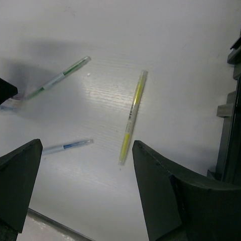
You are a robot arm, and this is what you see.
Q: I'm aiming for the yellow pen at (x=133, y=115): left or right from here?
A: right
Q: how far is the yellow pen at (x=133, y=115) in front of gripper along the direction its pointing
I need it in cm. Just the number.
A: 12.2
Q: In the direction the fingers point, how far is the blue pen at (x=67, y=146) ahead of the jaws? I need it in cm. Just the number.
A: 10.8
Q: How much left-right adjustment before the fingers are lined up with the blue pen at (x=67, y=146)? I need it in cm.
A: left 4.3
